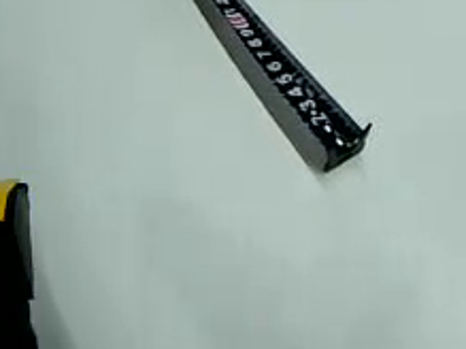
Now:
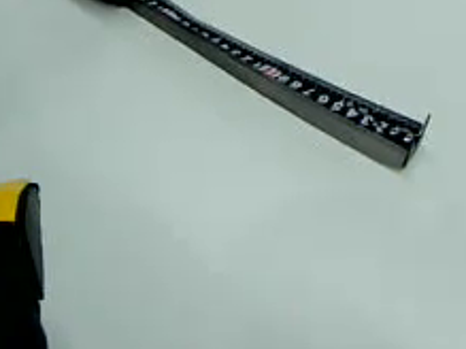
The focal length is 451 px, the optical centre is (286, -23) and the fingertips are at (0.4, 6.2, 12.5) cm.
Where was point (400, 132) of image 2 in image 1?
[336, 131]
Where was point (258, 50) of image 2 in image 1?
out of view
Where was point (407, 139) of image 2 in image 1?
[341, 142]
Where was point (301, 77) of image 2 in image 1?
[264, 36]
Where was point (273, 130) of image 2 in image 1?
[220, 92]
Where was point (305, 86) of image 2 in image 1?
[264, 46]
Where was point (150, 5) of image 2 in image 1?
out of view
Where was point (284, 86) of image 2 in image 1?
[243, 41]
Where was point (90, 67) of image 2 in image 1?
out of view
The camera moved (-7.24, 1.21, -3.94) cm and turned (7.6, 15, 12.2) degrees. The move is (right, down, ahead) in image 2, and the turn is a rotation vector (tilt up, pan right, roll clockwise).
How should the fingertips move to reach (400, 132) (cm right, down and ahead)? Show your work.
Match in image 1: (336, 131)
Lens distortion: large, but it has little effect on this depth
With the camera's turn undone = (336, 131) rotated by (-7.6, -15, -12.2) degrees = (257, 198)
Parallax in x = 257 - 400 = -143 px
Pixels from centre = 257 - 286 = -29 px
Depth = (focal length * move right - pixels from centre * move ahead) / parallax = (451 * (-7.24) - (-29) * (-3.94)) / (-143) = (-3265.24 - 114.26) / (-143) = -3379.5 / (-143) = 23.6 cm
Right of the camera ≈ 6.4 cm
Down from the camera ≈ 8.7 cm
From the fingertips = (right, down, depth) - fingertips = (6.4, 8.7, 23.6) - (0.4, 6.2, 12.5) = (6.0, 2.5, 11.1) cm
If I closed now, would that point be between the fingertips? no
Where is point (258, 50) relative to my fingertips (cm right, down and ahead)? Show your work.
Match in image 1: out of view, so can't triangulate
Depth ≈ 29.3 cm
Right of the camera = (x - centre x) * depth / focal length = (258 - 286) * 29.3 / 451 = -1.8 cm
Down from the camera = (y - centre y) * depth / focal length = (50 - (-23)) * 29.3 / 451 = 4.7 cm
From the fingertips = (right, down, depth) - fingertips = (-1.8, 4.7, 29.3) - (0.4, 6.2, 12.5) = (-2.2, -1.5, 16.8) cm
If I closed now, would that point be between the fingertips? no
